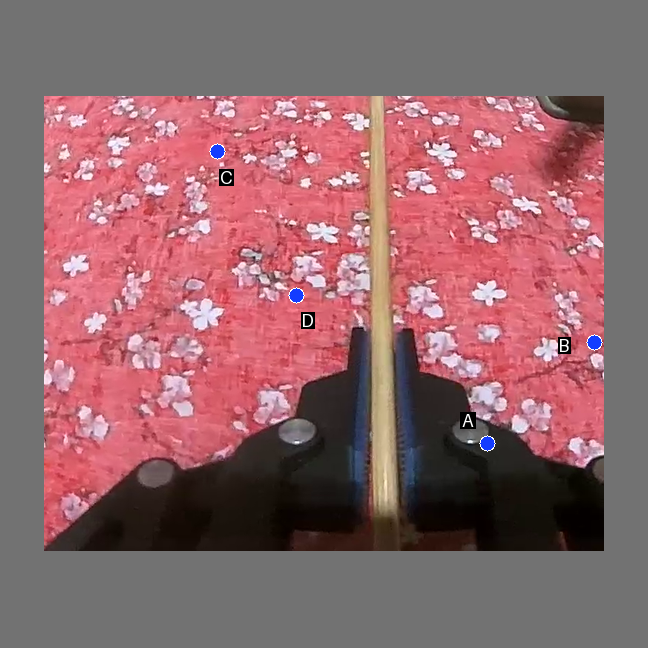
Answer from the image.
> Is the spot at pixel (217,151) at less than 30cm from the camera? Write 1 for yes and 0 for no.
1
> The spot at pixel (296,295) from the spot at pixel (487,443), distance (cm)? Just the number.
8.1
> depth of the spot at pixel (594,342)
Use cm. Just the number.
12.9
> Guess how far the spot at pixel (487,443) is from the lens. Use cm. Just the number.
7.8
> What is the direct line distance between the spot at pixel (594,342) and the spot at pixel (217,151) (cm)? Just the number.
15.9
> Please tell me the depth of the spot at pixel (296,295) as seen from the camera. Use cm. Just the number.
14.3
